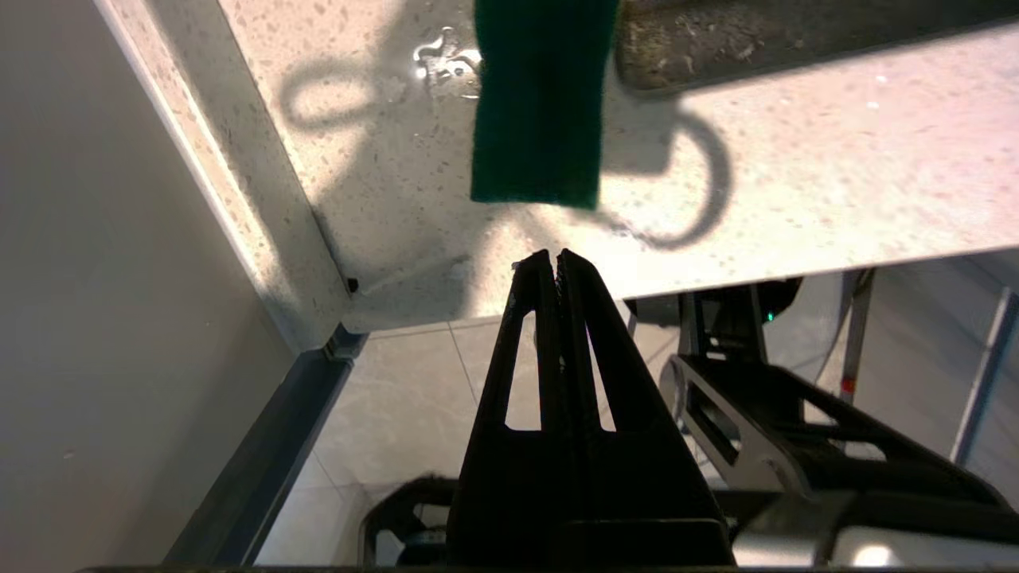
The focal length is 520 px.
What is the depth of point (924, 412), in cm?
94.6
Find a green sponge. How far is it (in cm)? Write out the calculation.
Pixel: (543, 37)
Opposite edges: (478, 101), (601, 104)
Span in pixels = sqrt((601 - 478)^2 + (104 - 101)^2) = 123 px
True span: about 5.1 cm
Distance = focal length * true span / span in pixels = 520 * 5.1 / 123 = 21.6 cm
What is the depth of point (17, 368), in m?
0.141
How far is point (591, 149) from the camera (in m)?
0.221
